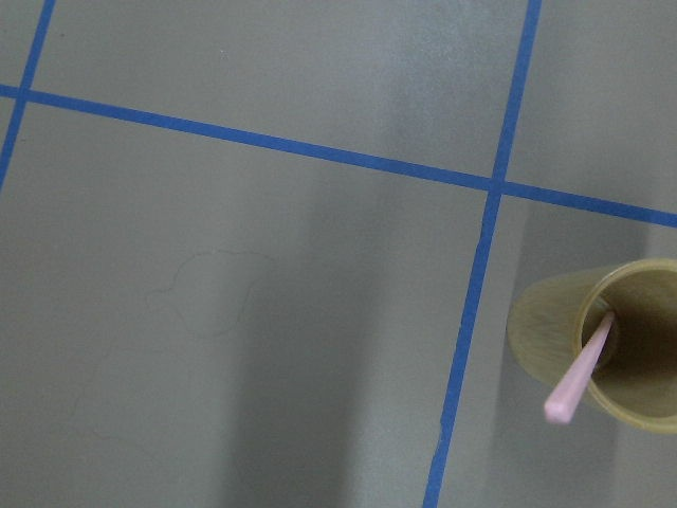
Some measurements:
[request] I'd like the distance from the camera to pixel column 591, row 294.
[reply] 0.236m.
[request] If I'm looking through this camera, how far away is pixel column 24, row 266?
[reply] 0.399m.
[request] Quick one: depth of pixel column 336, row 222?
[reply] 0.379m.
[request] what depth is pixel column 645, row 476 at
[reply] 0.343m.
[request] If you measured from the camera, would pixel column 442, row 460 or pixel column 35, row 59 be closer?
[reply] Pixel column 442, row 460.
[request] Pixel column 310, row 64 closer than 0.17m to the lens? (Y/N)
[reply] N.
